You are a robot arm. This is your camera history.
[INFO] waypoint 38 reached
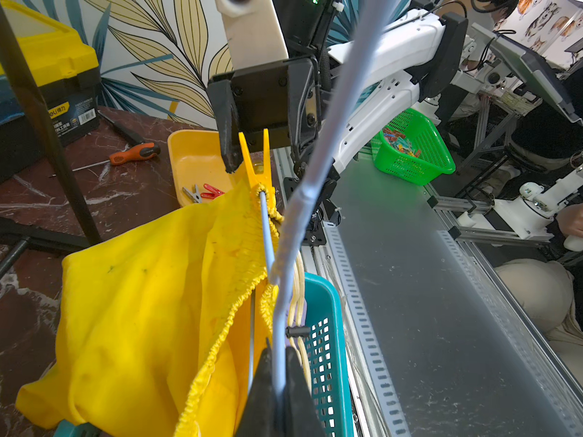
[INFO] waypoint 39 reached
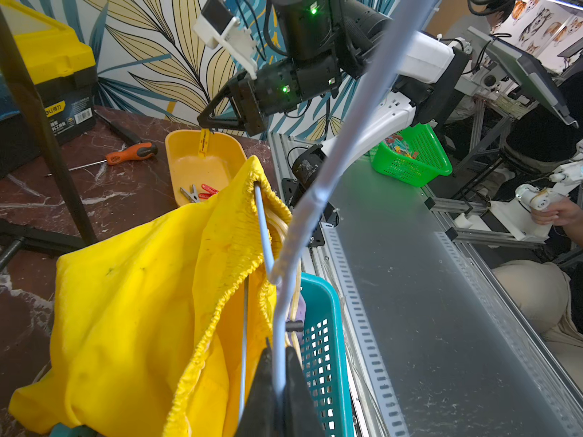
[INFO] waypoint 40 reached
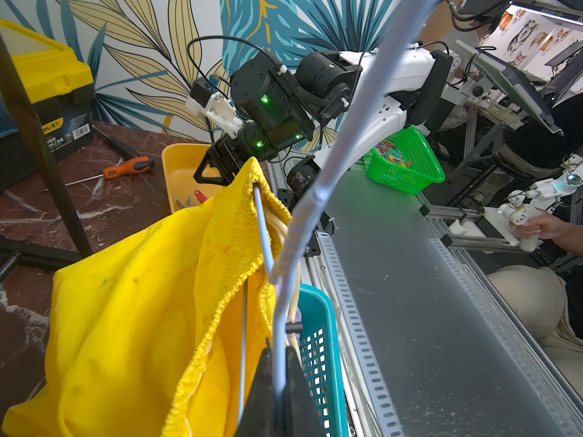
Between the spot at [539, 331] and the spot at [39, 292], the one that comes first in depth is the spot at [39, 292].
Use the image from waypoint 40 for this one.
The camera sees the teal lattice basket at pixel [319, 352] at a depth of 33 centimetres.
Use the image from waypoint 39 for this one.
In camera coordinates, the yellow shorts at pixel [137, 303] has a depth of 21 centimetres.
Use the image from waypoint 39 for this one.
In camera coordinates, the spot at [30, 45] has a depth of 36 centimetres.
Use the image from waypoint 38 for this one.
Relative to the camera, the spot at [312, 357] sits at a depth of 34 centimetres.
